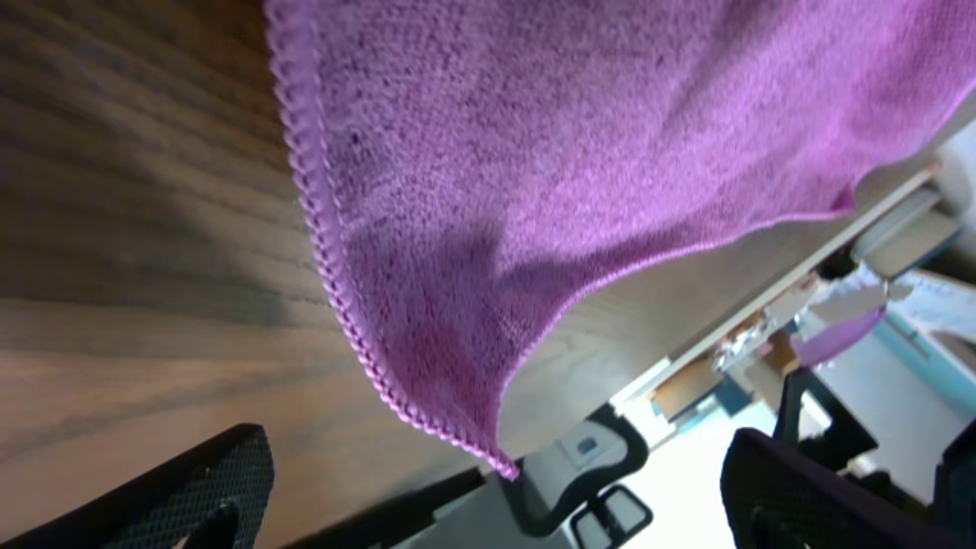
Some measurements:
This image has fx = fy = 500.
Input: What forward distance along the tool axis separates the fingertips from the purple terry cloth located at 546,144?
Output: The purple terry cloth located at 546,144: 0.038 m.
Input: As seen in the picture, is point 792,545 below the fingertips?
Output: Yes.
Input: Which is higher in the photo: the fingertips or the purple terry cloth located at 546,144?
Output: In the photo, the purple terry cloth located at 546,144 appears higher than the fingertips.
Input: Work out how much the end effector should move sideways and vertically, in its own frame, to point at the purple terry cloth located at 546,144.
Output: You'd move 0.012 m to the right and 0.051 m up.
